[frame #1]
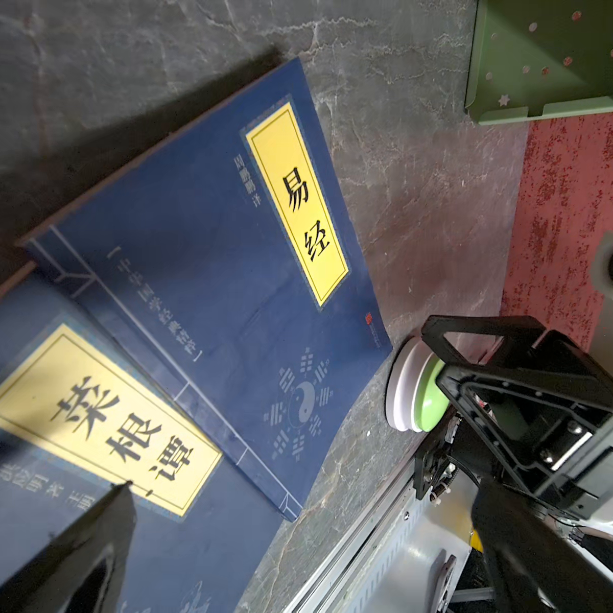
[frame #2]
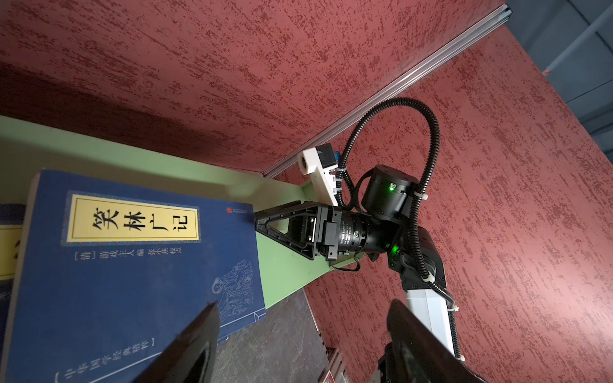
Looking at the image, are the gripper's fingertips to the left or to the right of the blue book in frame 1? right
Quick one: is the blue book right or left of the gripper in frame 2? left
